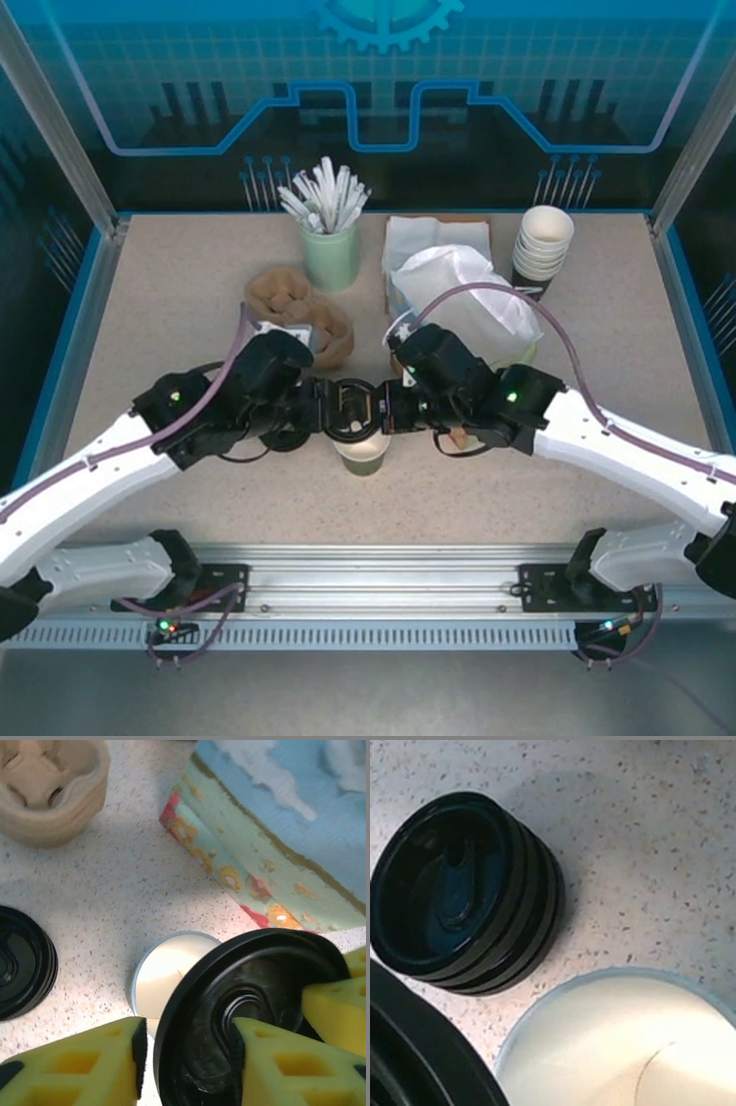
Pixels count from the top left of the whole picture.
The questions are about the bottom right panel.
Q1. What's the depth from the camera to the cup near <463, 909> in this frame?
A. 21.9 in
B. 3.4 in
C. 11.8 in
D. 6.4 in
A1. C.

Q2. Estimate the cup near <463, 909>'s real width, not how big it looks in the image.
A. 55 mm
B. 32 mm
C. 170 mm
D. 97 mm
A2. D.

